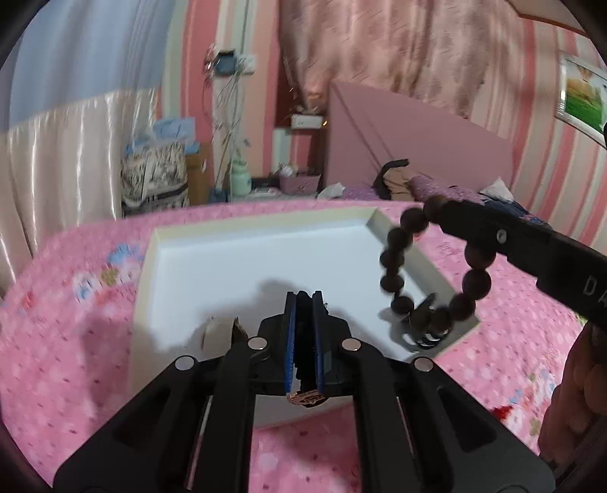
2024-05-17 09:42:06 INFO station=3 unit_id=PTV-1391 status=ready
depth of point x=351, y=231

364 millimeters

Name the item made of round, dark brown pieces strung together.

A string of beads

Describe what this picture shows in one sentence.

A black gripper is held over a shallow white tray on a pink patterned surface, with a string of dark brown beads hanging at the right and a room with striped walls behind.

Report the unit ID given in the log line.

The unit ID is PTV-1391.

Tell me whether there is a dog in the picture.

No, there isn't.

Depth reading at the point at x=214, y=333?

166 millimeters

